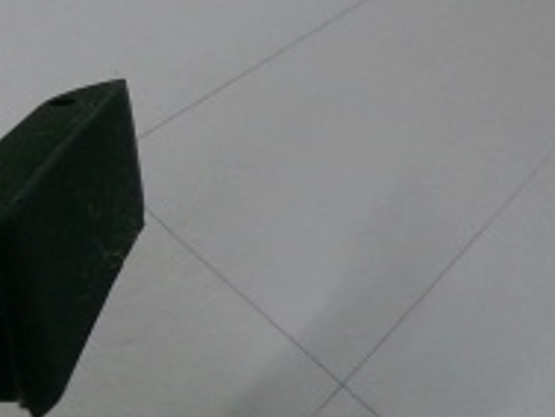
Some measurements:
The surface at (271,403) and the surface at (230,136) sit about 8.1 cm from each other.
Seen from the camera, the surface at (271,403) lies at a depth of 14.2 cm.
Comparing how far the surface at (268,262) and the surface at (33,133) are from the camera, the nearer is the surface at (33,133).
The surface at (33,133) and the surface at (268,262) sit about 8.7 cm from each other.
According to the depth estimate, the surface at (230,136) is 19.1 cm from the camera.
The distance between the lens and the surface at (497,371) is 14.8 cm.
